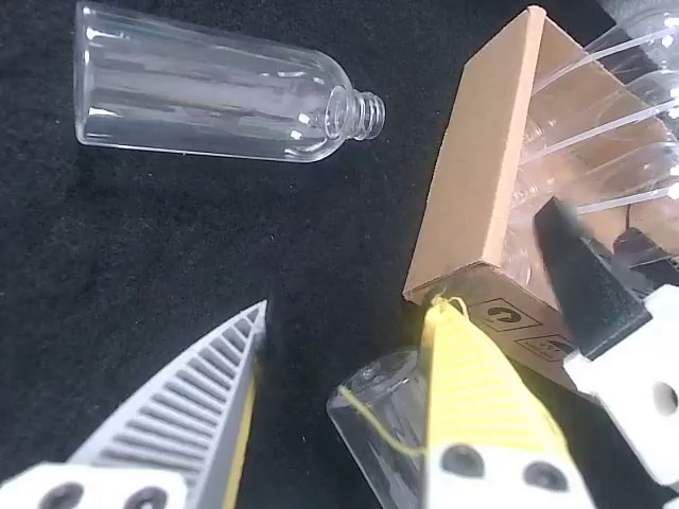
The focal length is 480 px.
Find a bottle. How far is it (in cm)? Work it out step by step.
Location: (212, 101)
Edges: (73, 71), (381, 99)
Apparent size = sqrt((381 - 73)**2 + (99 - 71)**2) = 309 px
Actual size ~ 11.0 cm
Distance from the camera = focal length * actual size / apparent size = 480 * 11.0 / 309 = 17.1 cm
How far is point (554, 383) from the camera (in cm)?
23.3
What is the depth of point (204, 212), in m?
0.178
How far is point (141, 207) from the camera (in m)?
0.168
